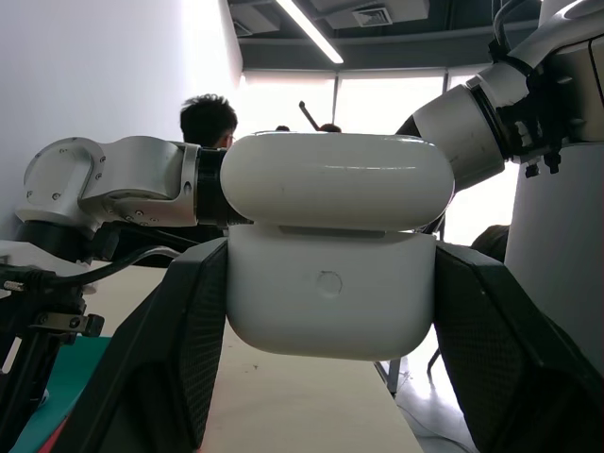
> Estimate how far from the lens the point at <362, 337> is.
0.084 meters
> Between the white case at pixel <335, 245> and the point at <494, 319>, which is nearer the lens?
The point at <494, 319>
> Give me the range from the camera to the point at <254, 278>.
0.088 meters
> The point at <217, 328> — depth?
0.083 meters
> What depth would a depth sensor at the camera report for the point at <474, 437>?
0.072 meters
